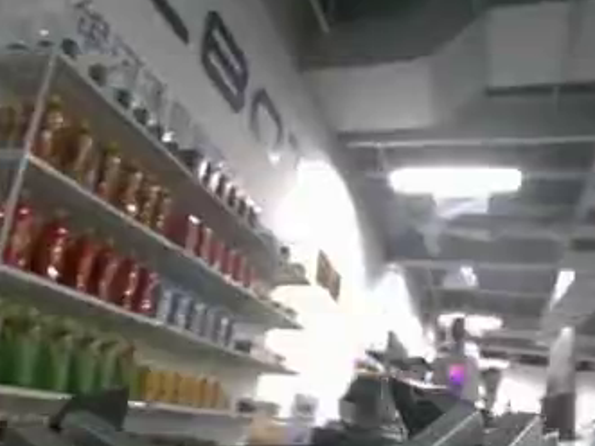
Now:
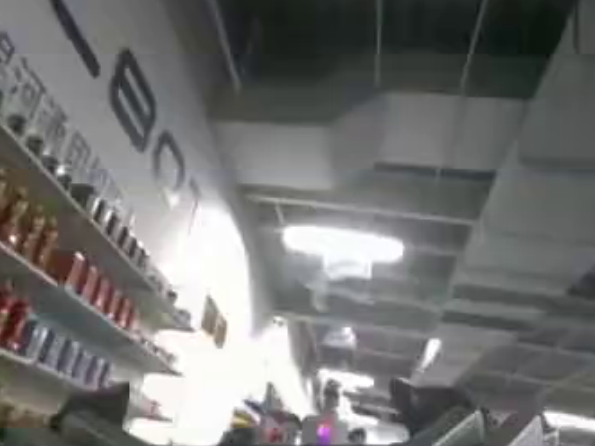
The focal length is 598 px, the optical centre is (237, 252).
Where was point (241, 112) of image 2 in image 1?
[334, 57]
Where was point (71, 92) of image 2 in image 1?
[165, 62]
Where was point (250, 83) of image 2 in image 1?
[339, 26]
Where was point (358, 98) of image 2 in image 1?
[457, 22]
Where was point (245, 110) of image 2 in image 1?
[337, 55]
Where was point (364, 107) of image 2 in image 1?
[464, 30]
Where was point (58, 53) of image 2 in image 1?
[149, 25]
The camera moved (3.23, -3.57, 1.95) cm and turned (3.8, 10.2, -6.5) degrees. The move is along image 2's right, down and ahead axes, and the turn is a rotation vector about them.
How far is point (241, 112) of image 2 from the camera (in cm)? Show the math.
Same point in image 1: (334, 57)
Lens distortion: small
Without the rotation = (334, 57) rotated by (-3.8, -10.2, 6.5) degrees = (245, 108)
Parallax in x = 245 - 241 = 4 px, too small to triangulate
Estimated depth ≈ 510.1 cm
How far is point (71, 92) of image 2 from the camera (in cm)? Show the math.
Same point in image 1: (165, 62)
Lens distortion: small
Without the rotation = (165, 62) rotated by (-3.8, -10.2, 6.5) degrees = (77, 86)
Parallax in x = 77 - 71 = 6 px, too small to triangulate
Estimated depth ≈ 301.5 cm
